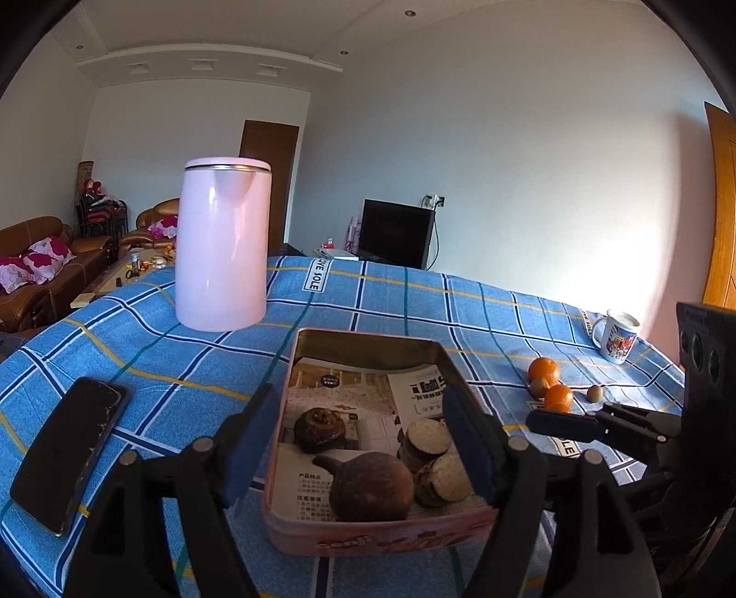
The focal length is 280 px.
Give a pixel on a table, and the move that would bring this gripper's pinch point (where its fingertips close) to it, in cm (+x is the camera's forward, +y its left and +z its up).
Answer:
(377, 299), offset (33.4, -3.0, 6.0)

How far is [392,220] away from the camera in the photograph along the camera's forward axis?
1911 mm

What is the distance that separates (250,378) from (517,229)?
150.5cm

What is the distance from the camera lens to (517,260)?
1.328m

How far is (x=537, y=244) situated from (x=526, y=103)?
2.768 ft

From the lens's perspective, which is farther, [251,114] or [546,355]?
[251,114]

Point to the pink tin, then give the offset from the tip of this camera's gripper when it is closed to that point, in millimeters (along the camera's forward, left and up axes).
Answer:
(368, 536), offset (-27, -4, -71)

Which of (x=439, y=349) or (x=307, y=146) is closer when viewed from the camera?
(x=439, y=349)

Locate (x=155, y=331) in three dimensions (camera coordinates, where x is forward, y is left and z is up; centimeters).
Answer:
(28.7, 25.8, -2.2)

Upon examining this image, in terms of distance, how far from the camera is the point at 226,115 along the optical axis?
2.969 metres

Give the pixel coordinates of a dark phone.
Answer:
[69,453]

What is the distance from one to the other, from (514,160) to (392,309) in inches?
54.77

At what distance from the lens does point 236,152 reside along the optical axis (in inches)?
131.52

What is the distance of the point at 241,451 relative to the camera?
74 millimetres

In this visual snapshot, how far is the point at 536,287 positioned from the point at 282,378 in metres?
1.408

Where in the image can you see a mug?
(619, 336)

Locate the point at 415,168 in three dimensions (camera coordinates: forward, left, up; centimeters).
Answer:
(189.2, -41.5, 110.7)

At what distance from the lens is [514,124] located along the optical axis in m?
1.146

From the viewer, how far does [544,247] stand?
1.176m

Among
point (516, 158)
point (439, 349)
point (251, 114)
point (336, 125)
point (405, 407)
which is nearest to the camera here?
point (405, 407)

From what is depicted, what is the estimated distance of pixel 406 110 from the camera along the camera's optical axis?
1857 mm

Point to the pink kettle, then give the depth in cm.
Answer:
(223,244), 29.5 cm
